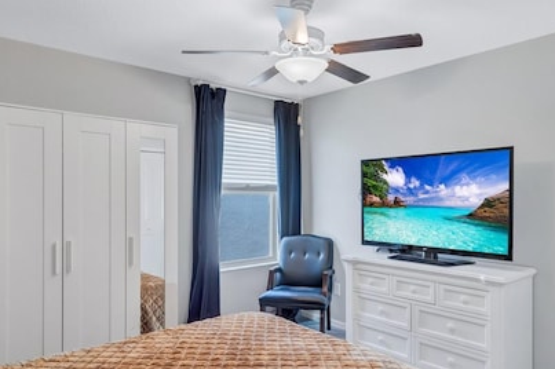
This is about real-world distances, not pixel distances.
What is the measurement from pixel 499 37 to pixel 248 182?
2.64m

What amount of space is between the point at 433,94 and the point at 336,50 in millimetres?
1638

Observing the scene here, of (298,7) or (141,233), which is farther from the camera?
(141,233)

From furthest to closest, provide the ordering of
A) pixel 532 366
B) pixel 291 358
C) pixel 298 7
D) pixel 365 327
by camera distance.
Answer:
pixel 365 327 > pixel 532 366 > pixel 298 7 > pixel 291 358

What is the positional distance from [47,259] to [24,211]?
13.9 inches

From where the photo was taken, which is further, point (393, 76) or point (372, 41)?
point (393, 76)

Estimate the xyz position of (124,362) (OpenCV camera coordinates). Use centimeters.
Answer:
(-72, 84, 206)

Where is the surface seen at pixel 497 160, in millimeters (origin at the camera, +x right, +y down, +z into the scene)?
(1557, -168, 3011)

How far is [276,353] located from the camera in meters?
2.13

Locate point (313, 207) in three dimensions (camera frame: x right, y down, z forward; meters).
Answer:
(0.41, 0.26, 4.88)

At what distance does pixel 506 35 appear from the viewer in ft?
9.87

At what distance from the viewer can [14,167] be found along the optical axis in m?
2.87

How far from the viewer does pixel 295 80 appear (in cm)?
264

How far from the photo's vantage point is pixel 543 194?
2.98 meters

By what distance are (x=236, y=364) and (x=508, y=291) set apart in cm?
186

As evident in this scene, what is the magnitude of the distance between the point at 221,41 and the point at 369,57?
1.18 m

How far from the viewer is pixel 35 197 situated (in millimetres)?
2935

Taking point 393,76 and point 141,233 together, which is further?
point 393,76

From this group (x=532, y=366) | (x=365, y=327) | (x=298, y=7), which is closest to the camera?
(x=298, y=7)

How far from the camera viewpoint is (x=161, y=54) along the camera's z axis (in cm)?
353

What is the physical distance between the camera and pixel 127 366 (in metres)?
2.01

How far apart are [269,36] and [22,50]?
1.82 meters

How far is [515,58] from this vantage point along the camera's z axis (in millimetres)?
3165
